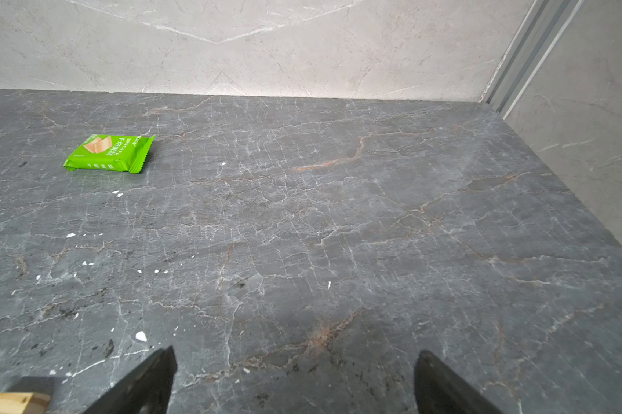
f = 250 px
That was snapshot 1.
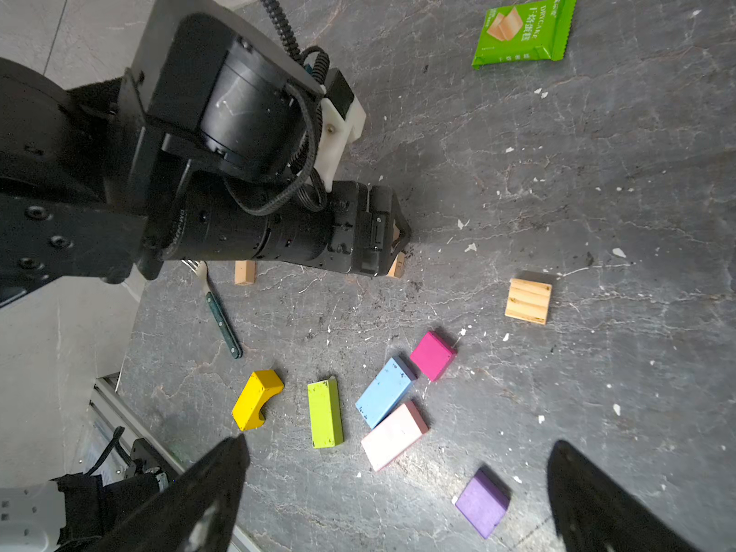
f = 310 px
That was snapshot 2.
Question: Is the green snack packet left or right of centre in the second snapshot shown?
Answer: right

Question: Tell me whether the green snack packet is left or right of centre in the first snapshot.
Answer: left

